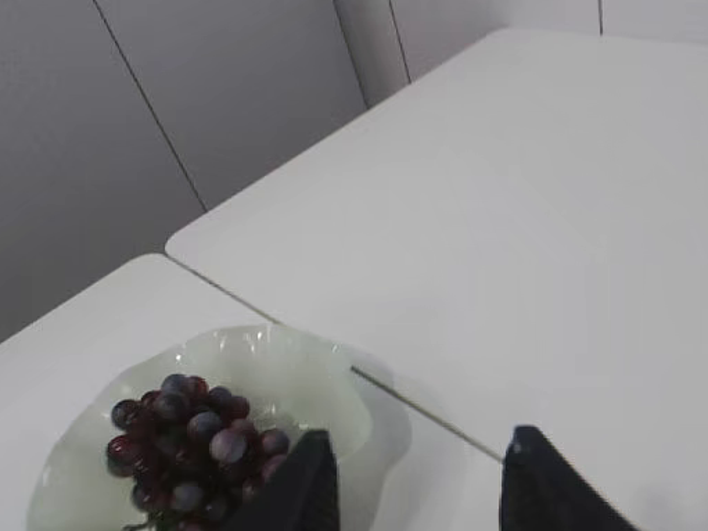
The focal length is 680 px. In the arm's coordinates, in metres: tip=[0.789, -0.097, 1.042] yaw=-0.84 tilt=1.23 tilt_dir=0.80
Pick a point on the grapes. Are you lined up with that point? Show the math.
Grapes: at (184, 449)
Where the gripper would land if lowered straight down: below the image
Gap right in the image ≈ -0.163 m
Gap up in the image ≈ 0.149 m
Image right, in the arm's axes = (cos(yaw), sin(yaw)) = (cos(-0.84), sin(-0.84)) = (0.667, -0.745)
Image up, in the arm's axes = (-sin(yaw), cos(yaw)) = (0.745, 0.667)
Move = gap right × image right + gap up × image up = -0.163 × (0.667, -0.745) + 0.149 × (0.745, 0.667) = (0.002, 0.221) m
New position = tip + move = (0.789, -0.097) + (0.002, 0.221) = (0.791, 0.124) m
Length of the move = √(0.002² + 0.221²) = 0.221 m
Lined up (within 0.02 m)? 0.221 ≥ 0.02, so no
